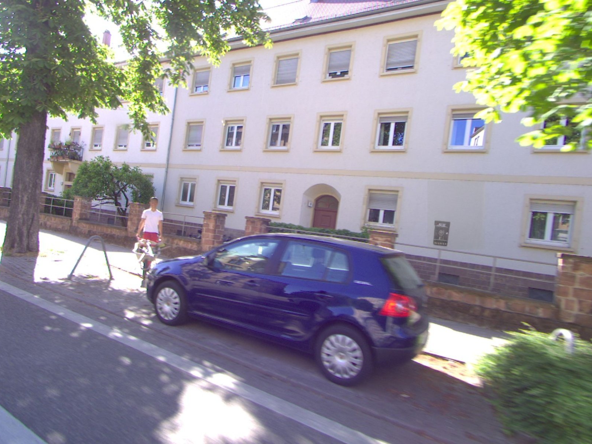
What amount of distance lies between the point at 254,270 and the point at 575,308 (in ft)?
20.1

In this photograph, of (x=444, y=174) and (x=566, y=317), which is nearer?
(x=566, y=317)

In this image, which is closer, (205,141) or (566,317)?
(566,317)

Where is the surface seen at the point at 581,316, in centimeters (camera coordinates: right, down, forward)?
(514, 165, 685)

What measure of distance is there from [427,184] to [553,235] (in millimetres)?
4237

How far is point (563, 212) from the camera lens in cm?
1222

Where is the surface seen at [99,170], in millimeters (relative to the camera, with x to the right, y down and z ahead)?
(-9492, -2404, 17177)

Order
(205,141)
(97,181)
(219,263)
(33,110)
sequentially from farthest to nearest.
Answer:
(205,141) → (97,181) → (33,110) → (219,263)

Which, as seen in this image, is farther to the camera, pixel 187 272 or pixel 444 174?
pixel 444 174

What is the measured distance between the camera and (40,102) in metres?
8.22

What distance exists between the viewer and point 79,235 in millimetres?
14193

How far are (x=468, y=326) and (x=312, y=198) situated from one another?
33.5 ft

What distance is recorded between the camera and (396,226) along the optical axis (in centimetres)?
1446

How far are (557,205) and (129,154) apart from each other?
71.3ft

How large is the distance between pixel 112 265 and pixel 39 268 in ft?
5.20

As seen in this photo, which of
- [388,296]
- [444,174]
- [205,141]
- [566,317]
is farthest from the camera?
[205,141]

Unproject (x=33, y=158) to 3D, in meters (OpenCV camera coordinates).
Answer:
(-6.12, -1.42, 8.21)

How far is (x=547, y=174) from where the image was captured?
12.4 metres

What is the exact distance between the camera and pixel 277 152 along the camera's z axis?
17.3 metres

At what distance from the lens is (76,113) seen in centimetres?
1297

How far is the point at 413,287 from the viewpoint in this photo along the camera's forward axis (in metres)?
4.15

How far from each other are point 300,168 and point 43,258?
10.9 meters

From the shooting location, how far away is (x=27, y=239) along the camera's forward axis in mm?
8266
